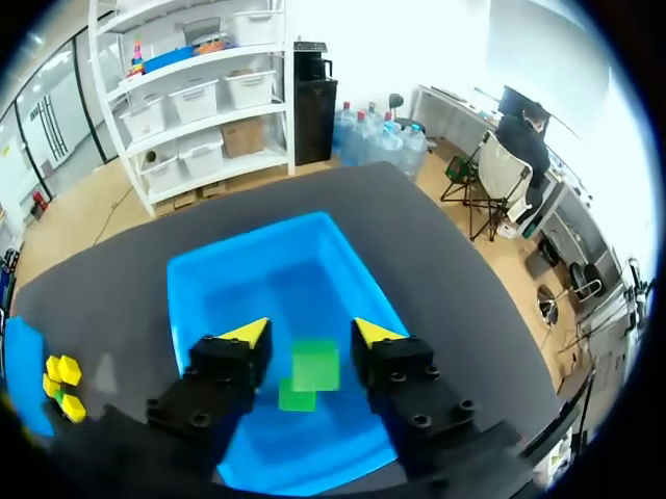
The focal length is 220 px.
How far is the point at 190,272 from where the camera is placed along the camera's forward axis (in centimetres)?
18.8

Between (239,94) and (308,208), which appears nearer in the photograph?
(308,208)

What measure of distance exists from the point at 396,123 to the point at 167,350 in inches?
72.20

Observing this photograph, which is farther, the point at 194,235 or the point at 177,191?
the point at 177,191

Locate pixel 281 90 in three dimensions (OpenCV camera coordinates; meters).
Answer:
(-0.252, -1.008, 1.194)

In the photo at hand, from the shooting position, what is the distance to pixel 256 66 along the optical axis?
3.909ft

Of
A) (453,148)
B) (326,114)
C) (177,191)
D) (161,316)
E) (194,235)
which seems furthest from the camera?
(453,148)

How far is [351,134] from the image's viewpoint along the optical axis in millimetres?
1449

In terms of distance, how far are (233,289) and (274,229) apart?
0.284ft

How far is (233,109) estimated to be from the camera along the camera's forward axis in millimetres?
1086

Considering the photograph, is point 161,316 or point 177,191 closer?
point 161,316

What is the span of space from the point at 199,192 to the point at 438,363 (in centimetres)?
166.0

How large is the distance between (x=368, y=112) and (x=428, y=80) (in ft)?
3.197

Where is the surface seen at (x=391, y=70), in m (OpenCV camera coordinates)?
(0.662, -1.582, 1.472)

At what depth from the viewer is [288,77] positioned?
1023 millimetres

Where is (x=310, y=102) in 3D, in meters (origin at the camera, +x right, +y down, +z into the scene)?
(-0.060, -0.956, 1.279)

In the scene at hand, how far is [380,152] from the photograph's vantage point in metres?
1.310

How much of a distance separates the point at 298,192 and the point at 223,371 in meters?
0.318

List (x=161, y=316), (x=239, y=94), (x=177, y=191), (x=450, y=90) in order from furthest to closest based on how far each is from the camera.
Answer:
1. (x=450, y=90)
2. (x=177, y=191)
3. (x=239, y=94)
4. (x=161, y=316)

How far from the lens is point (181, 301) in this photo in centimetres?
16.7

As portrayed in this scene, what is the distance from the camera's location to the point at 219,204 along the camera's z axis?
1.091 ft

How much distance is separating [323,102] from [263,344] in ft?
5.235

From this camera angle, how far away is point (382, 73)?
58.34 inches
